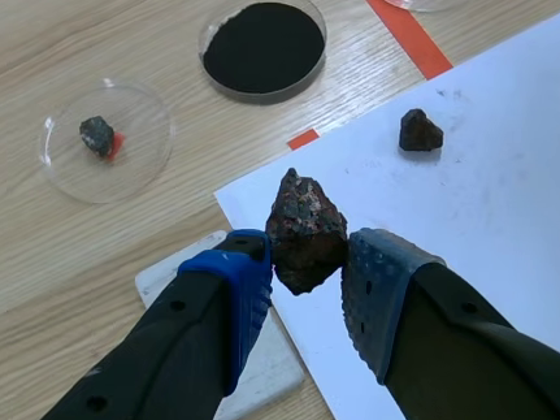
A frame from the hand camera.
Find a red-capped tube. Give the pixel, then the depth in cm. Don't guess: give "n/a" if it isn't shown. n/a
Camera distance of the streak plate? Tell me briefly. Don't guess: give "n/a" if it isn't shown. Approximately 27.1 centimetres.
How far from the camera would you say the dark reddish-brown mineral seen at (304, 232) is? Tell me briefly. Don't guess: give "n/a" if it isn't shown. Somewhere near 13.5 centimetres.
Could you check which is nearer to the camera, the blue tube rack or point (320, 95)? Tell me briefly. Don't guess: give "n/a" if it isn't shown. n/a
